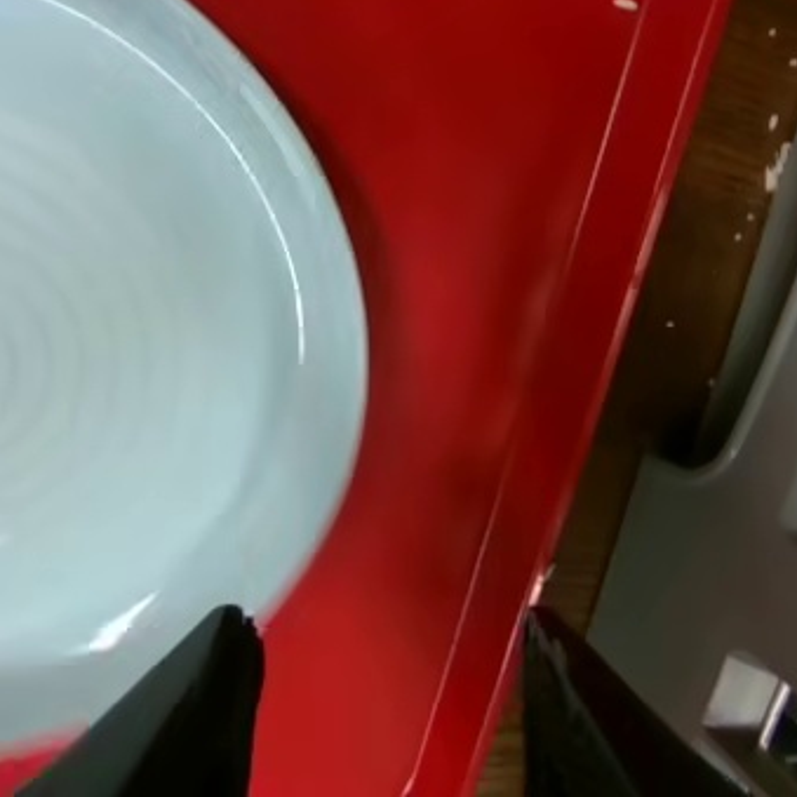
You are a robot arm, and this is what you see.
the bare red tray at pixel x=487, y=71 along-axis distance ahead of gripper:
14 cm
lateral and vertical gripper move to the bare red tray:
right 3 cm; up 6 cm
